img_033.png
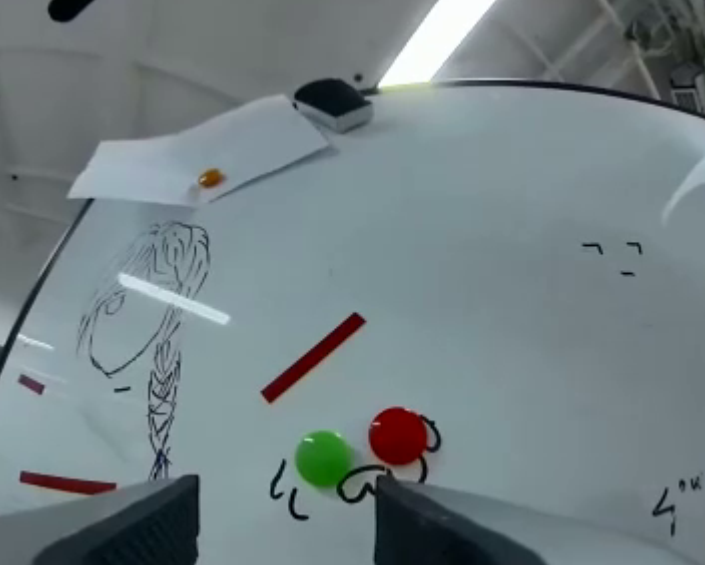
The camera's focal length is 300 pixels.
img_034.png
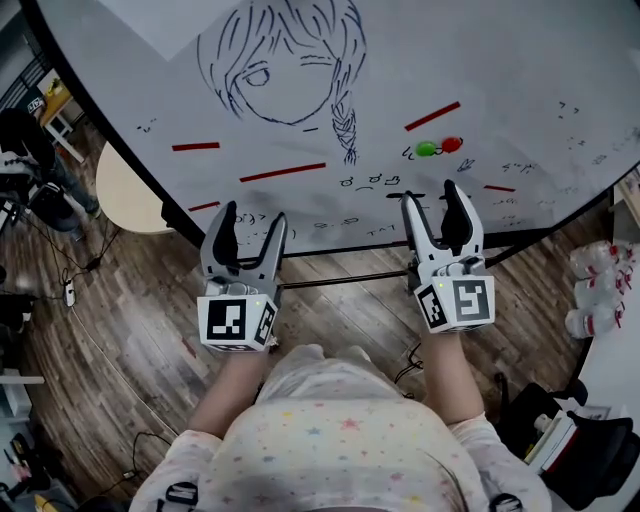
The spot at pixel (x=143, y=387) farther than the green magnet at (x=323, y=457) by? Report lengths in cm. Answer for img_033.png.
4
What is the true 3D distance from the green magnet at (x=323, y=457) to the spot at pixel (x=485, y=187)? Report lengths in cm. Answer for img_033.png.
25
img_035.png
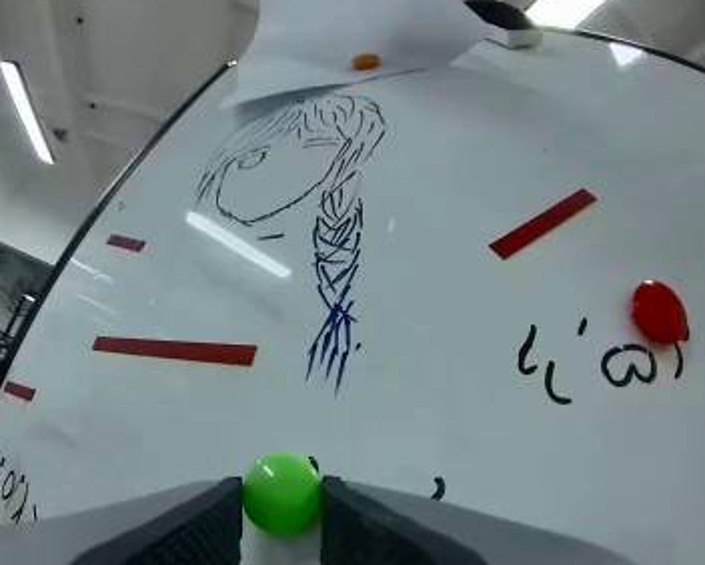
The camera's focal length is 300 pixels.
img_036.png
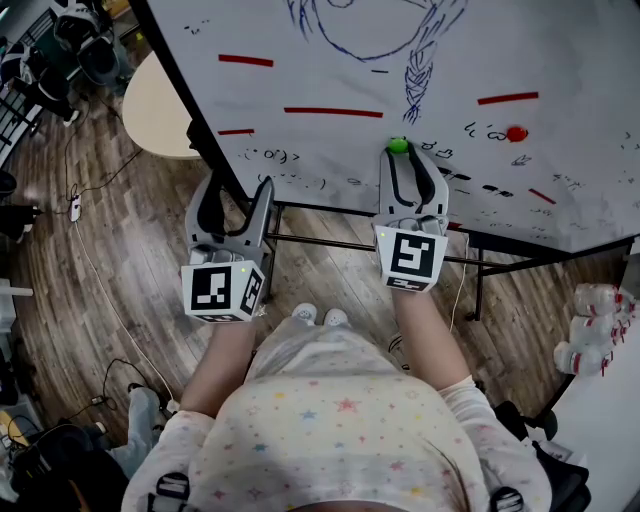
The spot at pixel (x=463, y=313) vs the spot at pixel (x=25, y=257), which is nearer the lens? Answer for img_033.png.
spot at pixel (x=463, y=313)
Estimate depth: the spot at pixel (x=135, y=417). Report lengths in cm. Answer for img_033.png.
16
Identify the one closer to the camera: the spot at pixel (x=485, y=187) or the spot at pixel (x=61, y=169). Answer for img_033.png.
spot at pixel (x=485, y=187)
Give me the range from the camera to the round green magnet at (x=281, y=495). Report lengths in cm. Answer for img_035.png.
9
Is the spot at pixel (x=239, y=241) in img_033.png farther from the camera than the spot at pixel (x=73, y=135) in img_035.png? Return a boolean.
false
